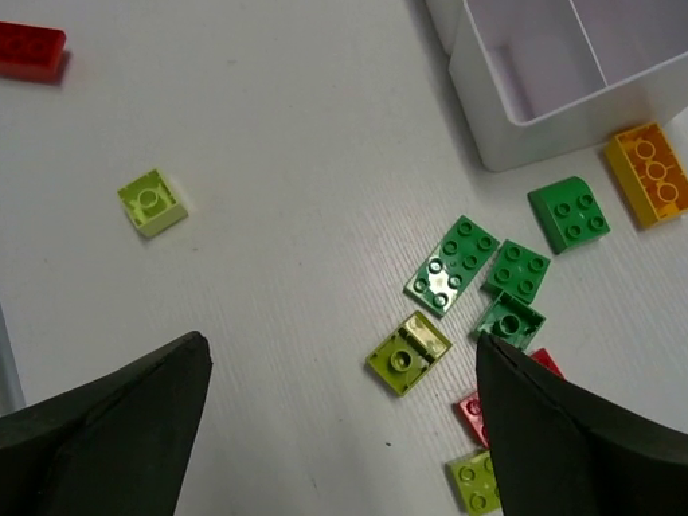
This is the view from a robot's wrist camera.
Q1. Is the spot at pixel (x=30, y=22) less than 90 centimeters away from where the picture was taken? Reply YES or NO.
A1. YES.

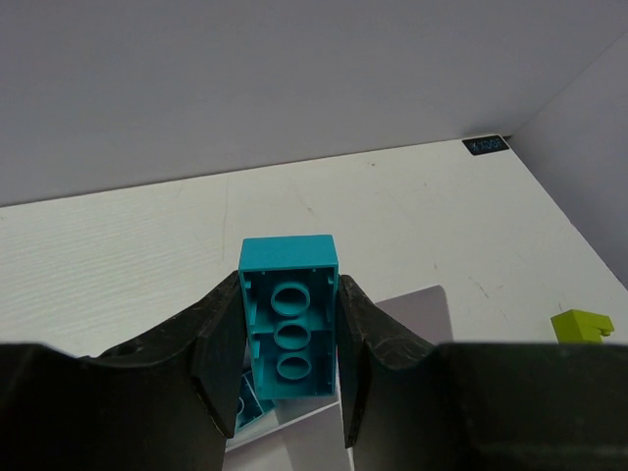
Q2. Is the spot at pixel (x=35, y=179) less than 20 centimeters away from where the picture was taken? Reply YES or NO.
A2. NO.

